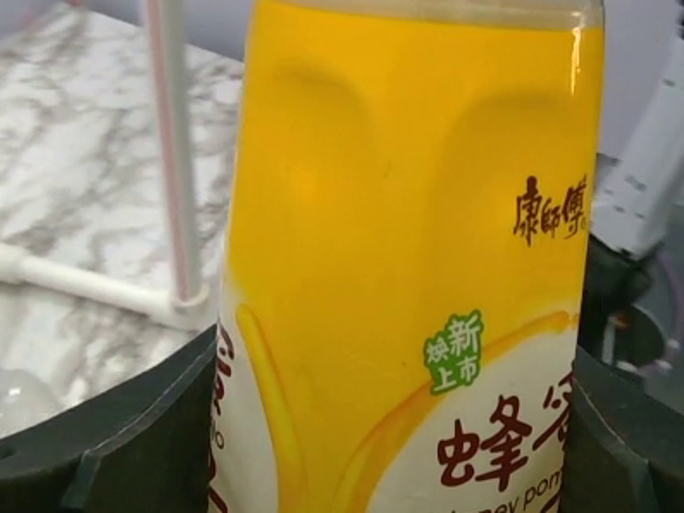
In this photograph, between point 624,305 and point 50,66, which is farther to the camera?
point 50,66

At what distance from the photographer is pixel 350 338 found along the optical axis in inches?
3.27

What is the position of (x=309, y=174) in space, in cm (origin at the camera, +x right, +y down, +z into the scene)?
(-0.4, -1.0, 8.2)

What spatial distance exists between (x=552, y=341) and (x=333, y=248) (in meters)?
0.032

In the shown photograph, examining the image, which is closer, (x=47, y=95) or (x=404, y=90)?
(x=404, y=90)

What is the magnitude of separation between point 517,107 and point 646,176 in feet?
1.646

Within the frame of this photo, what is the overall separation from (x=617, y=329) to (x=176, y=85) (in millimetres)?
515

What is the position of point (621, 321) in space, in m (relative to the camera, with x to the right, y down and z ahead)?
(0.305, 0.071, 0.712)

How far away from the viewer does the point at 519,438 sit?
8.8cm

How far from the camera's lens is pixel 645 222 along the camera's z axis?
1.795 feet

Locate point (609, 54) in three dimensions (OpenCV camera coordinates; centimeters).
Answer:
(33.1, -25.2, 80.1)

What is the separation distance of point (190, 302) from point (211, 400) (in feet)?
1.666

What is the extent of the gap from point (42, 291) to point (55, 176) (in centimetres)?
16.2

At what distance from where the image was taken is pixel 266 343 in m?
0.089

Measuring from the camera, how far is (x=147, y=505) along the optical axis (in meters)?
0.089

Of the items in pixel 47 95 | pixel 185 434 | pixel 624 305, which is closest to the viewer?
pixel 185 434

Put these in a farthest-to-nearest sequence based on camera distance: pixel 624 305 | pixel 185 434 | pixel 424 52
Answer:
1. pixel 624 305
2. pixel 185 434
3. pixel 424 52

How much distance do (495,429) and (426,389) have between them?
1.2 cm

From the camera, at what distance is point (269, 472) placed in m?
0.092

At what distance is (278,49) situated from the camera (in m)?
0.082

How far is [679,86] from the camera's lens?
474mm

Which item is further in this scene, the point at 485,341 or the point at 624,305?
the point at 624,305

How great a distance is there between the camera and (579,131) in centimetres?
8.2
